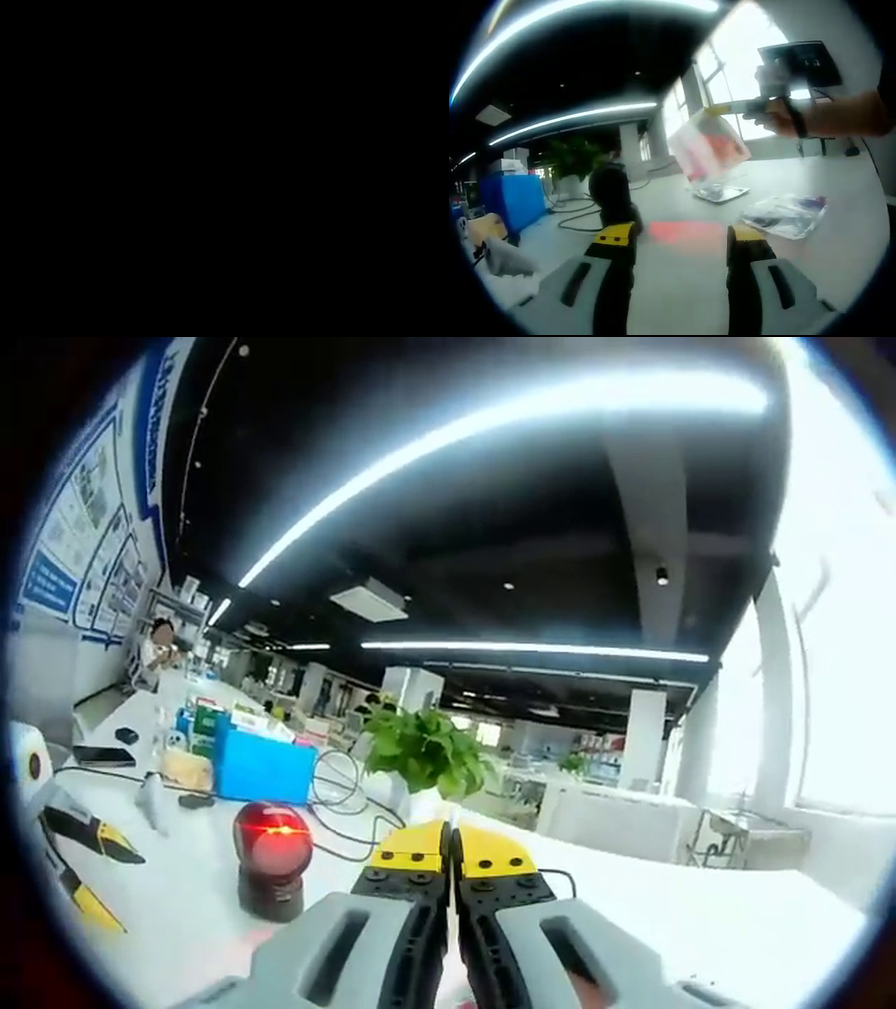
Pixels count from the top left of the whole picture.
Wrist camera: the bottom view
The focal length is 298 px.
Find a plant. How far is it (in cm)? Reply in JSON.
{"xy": [427, 753], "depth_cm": 70.2}
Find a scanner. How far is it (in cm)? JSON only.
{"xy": [273, 859], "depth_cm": 21.3}
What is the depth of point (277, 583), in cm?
404.7
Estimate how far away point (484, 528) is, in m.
2.37
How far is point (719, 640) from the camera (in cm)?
260.4
